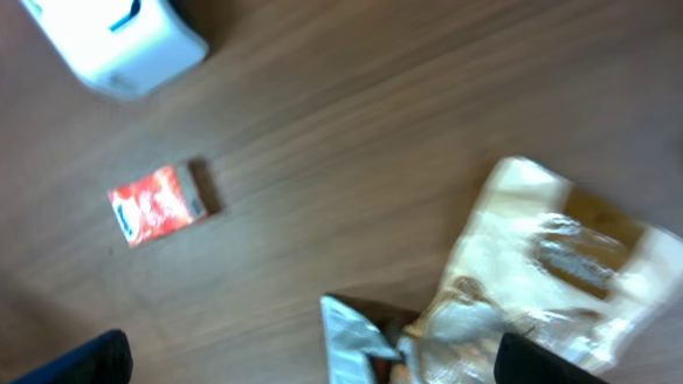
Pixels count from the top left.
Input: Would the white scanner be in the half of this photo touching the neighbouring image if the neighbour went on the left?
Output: yes
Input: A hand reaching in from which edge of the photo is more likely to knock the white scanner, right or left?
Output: left
